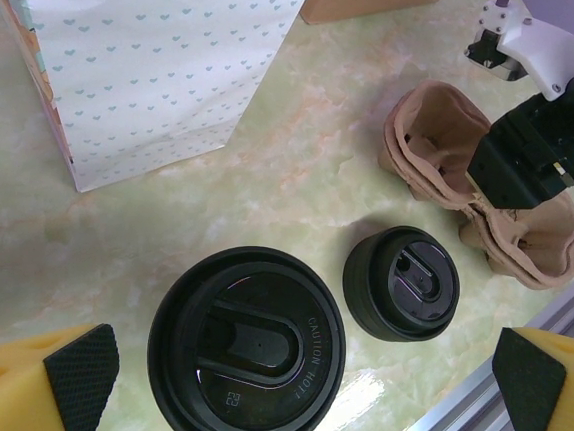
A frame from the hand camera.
Operator: In the hand cam, gripper up or down to aim squarely at the coffee seen at 248,344?
Robot: down
Operator: If I wanted my jaws lined up with the coffee seen at 248,344, how far would I slide sideways? In inches, please.
Robot: left by 0.9 in
Operator: With 2.8 in more along my pointing direction, would I still be short of the coffee seen at 248,344? Write 1 for yes and 0 for no.
Robot: 0
